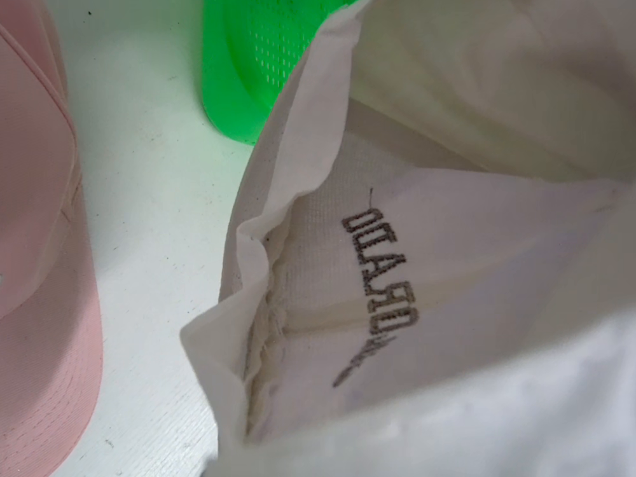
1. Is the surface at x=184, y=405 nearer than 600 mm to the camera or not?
yes
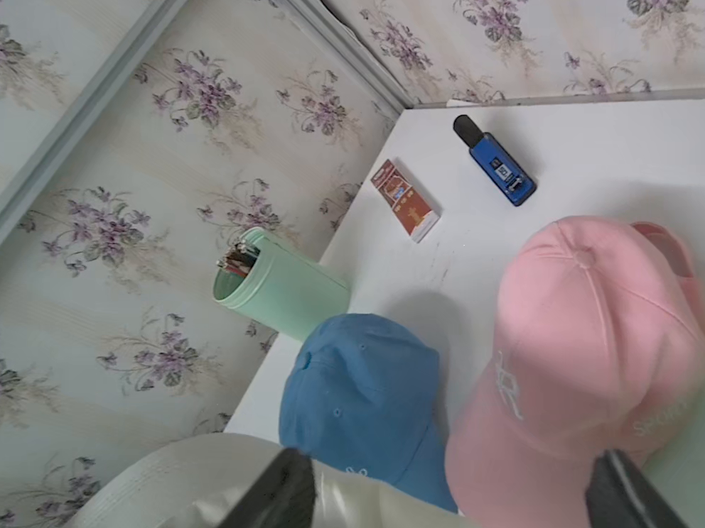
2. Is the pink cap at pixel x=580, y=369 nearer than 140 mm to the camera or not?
no
